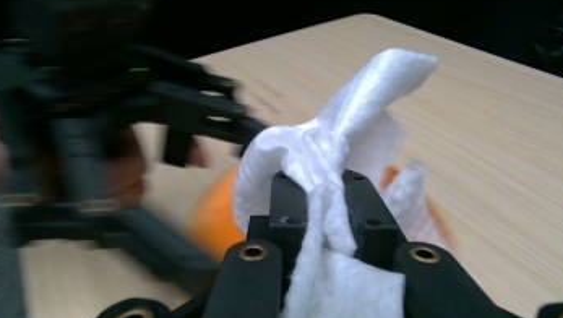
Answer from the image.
> Which is the more faraway one, point <479, 127> or point <167, 62>?
point <479, 127>
> which is deeper point <317, 171> or point <440, 111>
point <440, 111>
> Along the viewing direction, how far away is point <459, 85> (centimeters)? Digits only.
44.0
> From this vantage point, how far off is point <498, 262> (centimeters)? Digits only.
24.1
